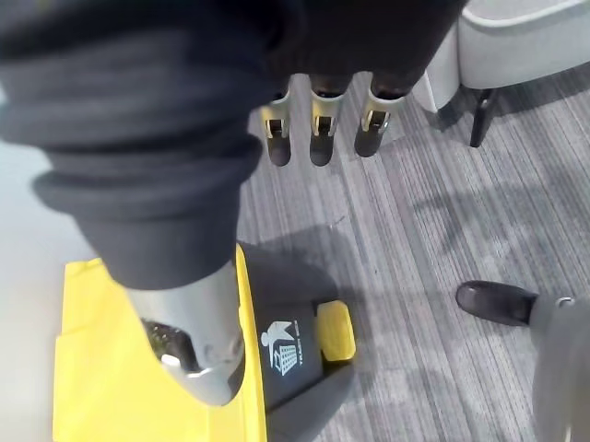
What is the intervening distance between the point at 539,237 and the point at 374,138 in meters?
0.520

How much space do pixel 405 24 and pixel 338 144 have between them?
2.252 ft

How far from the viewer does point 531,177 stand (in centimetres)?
51.2

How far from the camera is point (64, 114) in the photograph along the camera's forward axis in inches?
1.65

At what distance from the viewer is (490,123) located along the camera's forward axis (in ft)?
1.774

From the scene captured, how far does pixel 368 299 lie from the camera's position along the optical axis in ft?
1.915

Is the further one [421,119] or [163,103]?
[421,119]

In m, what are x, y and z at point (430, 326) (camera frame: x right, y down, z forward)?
(0.272, 0.182, 0.529)

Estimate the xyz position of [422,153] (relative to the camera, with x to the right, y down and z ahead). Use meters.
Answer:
(0.293, -0.170, 0.606)

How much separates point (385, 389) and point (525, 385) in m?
0.227

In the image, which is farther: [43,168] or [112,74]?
[43,168]

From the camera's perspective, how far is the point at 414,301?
21.58 inches

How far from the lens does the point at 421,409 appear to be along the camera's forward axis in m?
0.508

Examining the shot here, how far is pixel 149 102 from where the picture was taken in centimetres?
4.2

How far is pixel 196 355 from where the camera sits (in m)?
0.070

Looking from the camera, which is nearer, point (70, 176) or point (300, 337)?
point (70, 176)

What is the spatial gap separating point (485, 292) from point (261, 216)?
532 millimetres
